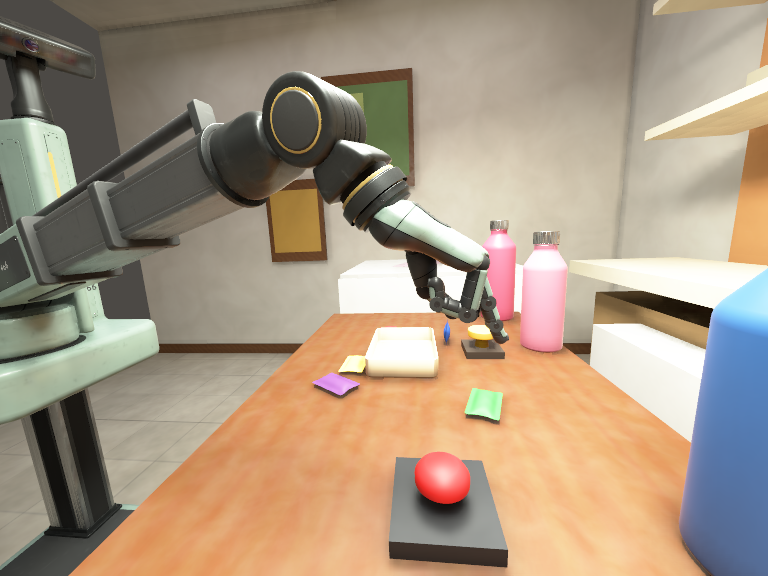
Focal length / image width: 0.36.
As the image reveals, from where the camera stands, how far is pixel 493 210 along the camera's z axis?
7.819 ft

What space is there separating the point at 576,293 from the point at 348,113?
8.895 feet

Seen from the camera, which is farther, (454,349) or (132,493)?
(132,493)

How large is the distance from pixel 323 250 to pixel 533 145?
183.7 centimetres

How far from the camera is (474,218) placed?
2409mm

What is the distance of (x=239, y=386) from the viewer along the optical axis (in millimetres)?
2182

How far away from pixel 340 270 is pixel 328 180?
2376 millimetres

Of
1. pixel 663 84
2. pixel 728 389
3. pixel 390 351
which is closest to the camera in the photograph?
pixel 728 389

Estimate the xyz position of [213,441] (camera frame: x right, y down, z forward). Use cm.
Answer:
(-26.8, 24.1, 46.9)

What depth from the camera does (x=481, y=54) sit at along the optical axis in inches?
86.54

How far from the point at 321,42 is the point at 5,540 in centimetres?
318.5

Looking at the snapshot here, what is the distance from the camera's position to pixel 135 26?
2.412 m

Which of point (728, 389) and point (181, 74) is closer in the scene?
point (728, 389)

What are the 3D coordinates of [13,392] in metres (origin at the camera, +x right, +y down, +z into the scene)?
(-0.600, 0.169, 0.484)

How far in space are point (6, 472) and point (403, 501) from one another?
2233mm

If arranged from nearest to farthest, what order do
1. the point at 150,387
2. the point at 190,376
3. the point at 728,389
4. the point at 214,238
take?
1. the point at 728,389
2. the point at 150,387
3. the point at 190,376
4. the point at 214,238

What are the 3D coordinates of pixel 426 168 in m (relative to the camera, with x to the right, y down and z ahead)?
(0.338, -0.950, 2.378)

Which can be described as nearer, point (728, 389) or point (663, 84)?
point (728, 389)

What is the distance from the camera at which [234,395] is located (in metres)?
2.058

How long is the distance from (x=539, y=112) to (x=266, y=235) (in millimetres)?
2374

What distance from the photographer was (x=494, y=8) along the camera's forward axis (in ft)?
7.016

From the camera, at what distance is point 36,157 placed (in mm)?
648

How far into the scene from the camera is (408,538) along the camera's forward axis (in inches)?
11.34
